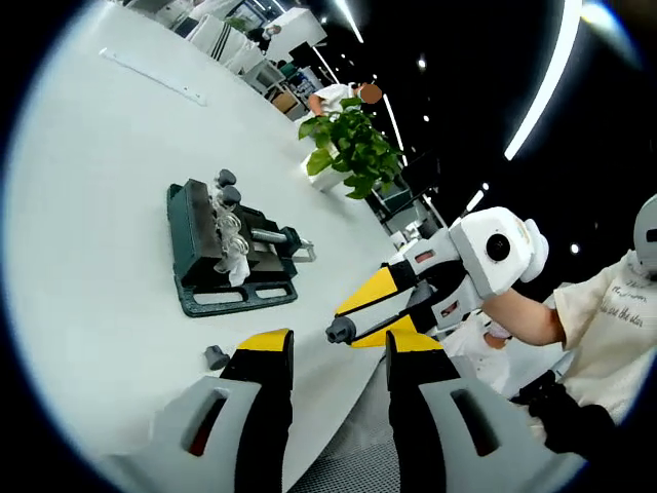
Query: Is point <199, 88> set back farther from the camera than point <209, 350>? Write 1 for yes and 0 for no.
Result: 1
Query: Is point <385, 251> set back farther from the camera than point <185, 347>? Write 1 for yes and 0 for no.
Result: 1
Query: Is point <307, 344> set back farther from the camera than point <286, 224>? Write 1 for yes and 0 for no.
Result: 0
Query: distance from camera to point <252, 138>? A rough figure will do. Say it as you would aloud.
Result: forty-six centimetres
